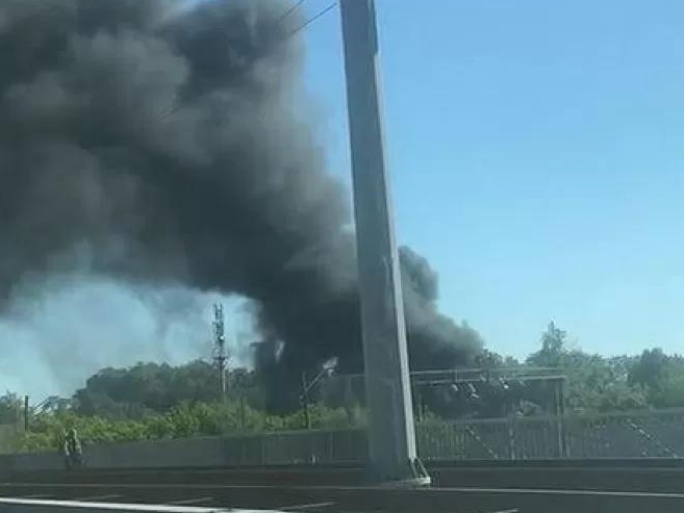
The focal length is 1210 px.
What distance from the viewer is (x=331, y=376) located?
44.3m

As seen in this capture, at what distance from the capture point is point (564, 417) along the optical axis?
2479 centimetres

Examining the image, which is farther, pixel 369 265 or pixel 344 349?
pixel 344 349

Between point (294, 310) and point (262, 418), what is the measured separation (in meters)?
4.60

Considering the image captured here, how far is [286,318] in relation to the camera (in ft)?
149

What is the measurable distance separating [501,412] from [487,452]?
14.2 metres

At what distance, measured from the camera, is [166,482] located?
72.6ft

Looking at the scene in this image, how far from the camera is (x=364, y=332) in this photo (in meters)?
12.6

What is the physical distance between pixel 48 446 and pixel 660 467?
4030 cm

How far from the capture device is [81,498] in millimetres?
15109

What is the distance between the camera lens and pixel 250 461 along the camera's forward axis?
110 feet

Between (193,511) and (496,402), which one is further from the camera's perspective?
(496,402)

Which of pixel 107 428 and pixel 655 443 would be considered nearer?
pixel 655 443

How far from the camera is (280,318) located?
45310 millimetres

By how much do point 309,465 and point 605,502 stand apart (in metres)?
14.5

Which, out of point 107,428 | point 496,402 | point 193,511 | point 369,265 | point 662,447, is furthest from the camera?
point 107,428

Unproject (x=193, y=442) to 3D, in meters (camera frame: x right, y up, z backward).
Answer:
(-4.51, -5.65, -36.92)

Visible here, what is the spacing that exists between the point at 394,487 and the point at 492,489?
3.21 meters

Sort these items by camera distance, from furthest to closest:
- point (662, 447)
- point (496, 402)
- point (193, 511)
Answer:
point (496, 402)
point (662, 447)
point (193, 511)

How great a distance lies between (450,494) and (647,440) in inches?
471

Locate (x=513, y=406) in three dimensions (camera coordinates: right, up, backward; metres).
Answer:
(5.90, -5.15, -41.51)

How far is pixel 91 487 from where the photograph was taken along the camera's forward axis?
62.5 feet

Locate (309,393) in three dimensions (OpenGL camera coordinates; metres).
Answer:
(-1.15, -4.90, -43.32)
